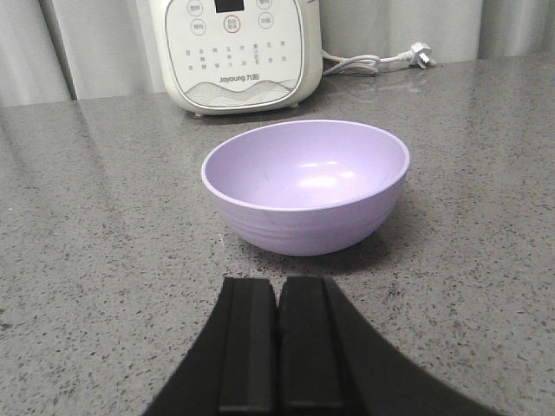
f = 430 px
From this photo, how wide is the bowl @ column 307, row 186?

11.3 centimetres.

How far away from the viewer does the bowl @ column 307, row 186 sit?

33.2 centimetres.

